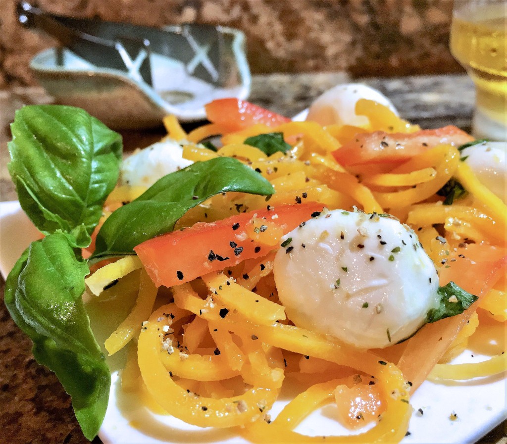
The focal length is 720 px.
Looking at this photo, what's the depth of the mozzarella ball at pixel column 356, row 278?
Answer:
13.4 centimeters
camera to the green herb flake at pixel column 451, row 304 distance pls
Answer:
13.8 centimeters
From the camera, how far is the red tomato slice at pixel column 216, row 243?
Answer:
14.2 centimeters
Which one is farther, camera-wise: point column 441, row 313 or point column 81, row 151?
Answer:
point column 81, row 151
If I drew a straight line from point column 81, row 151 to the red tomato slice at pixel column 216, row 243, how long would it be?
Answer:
5.1 centimeters
